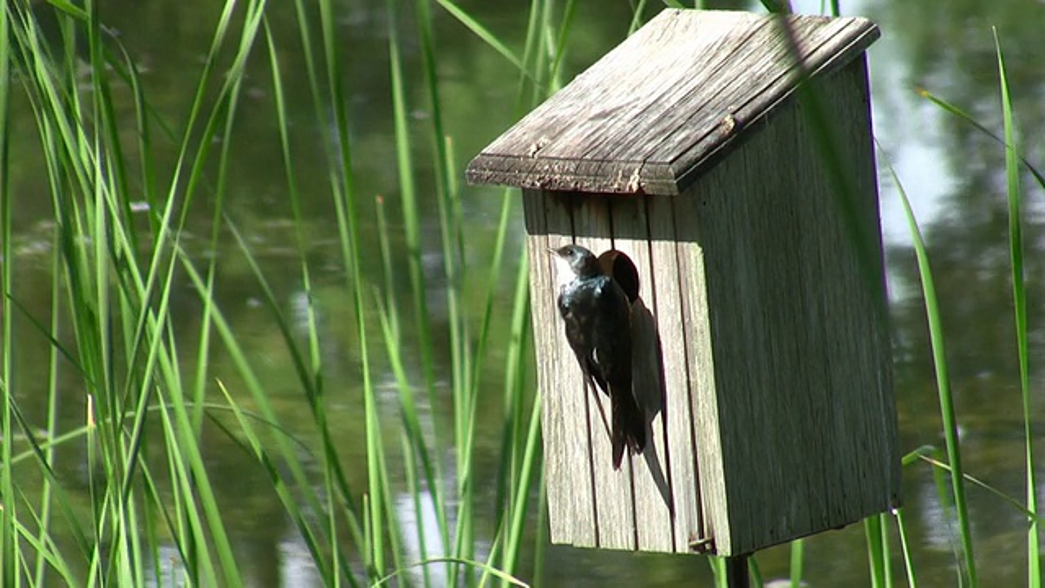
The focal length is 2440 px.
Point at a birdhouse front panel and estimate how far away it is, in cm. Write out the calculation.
Location: (586, 415)
Edge pixels: (596, 196), (632, 546)
Apparent size = √((632 − 596)² + (546 − 196)²) = 352 px
True size ≈ 22.1 cm
Distance from the camera = focal length × true size ÷ apparent size = 2440 × 22.1 ÷ 352 = 153.2 cm
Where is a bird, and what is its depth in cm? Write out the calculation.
Location: (601, 340)
Edge pixels: (572, 245), (634, 453)
Apparent size = √((634 − 572)² + (453 − 245)²) = 217 px
True size ≈ 13.2 cm
Distance from the camera = focal length × true size ÷ apparent size = 2440 × 13.2 ÷ 217 = 148.4 cm
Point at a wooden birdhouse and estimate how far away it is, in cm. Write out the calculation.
Location: (717, 285)
Edge pixels: (702, 15), (732, 554)
Apparent size = √((732 − 702)² + (554 − 15)²) = 540 px
True size ≈ 33.5 cm
Distance from the camera = focal length × true size ÷ apparent size = 2440 × 33.5 ÷ 540 = 151.4 cm
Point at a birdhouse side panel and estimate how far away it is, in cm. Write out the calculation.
Location: (799, 324)
Edge pixels: (799, 534), (809, 89)
Apparent size = √((809 − 799)² + (534 − 89)²) = 445 px
True size ≈ 27.9 cm
Distance from the camera = focal length × true size ÷ apparent size = 2440 × 27.9 ÷ 445 = 153.0 cm
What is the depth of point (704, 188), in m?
1.470
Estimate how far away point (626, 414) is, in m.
1.513
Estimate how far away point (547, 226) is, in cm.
155.7
